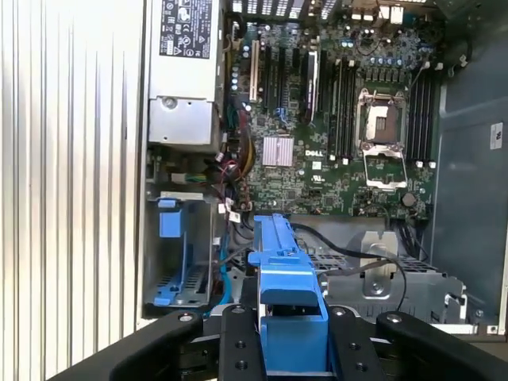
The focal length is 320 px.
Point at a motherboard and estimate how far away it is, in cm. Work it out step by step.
Location: (341, 101)
Endpoints: (329, 213), (337, 22)
Size in pixels = √((337 - 329)² + (213 - 22)²) = 191 px
True size ≈ 29.1 cm
Depth = focal length · true size / size in pixels = 320 · 29.1 / 191 = 48.8 cm
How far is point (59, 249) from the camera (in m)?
0.32
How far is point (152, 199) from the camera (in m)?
0.34
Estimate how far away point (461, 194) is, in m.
0.43
